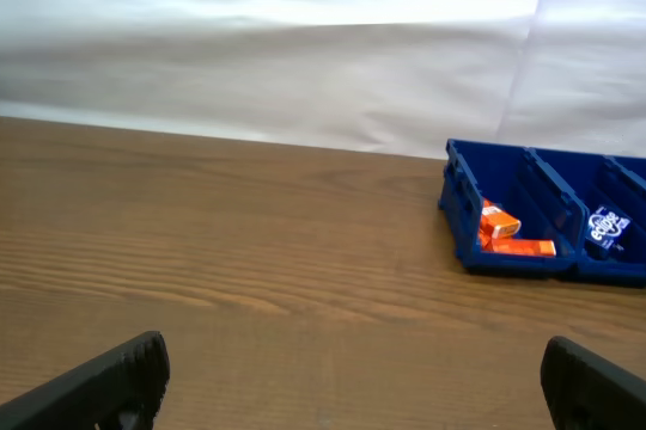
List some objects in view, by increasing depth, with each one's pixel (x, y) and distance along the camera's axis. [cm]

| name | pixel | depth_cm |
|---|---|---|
| orange box | [512, 246] | 37.6 |
| orange box | [494, 222] | 40.5 |
| blue plastic bin | [512, 177] | 47.5 |

